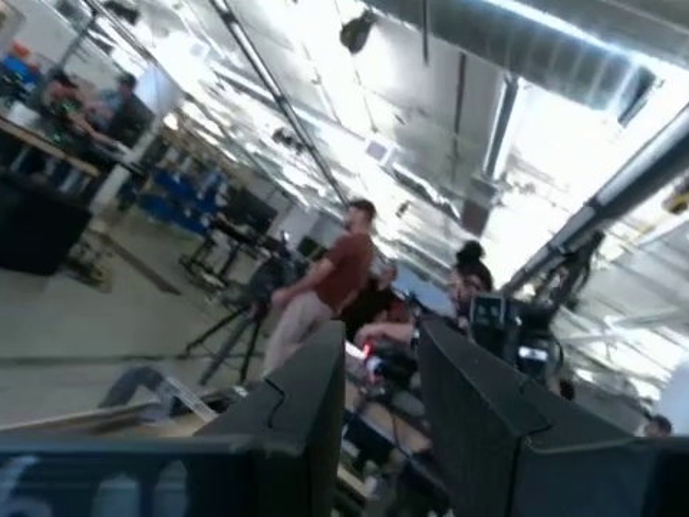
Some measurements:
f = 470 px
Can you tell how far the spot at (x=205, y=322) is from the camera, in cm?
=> 503.0 cm.
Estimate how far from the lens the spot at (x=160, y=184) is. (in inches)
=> 211.3 in.
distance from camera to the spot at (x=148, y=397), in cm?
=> 63.1 cm.
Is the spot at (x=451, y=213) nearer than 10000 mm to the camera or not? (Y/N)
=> Y.
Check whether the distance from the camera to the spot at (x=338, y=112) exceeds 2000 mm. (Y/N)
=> Y.
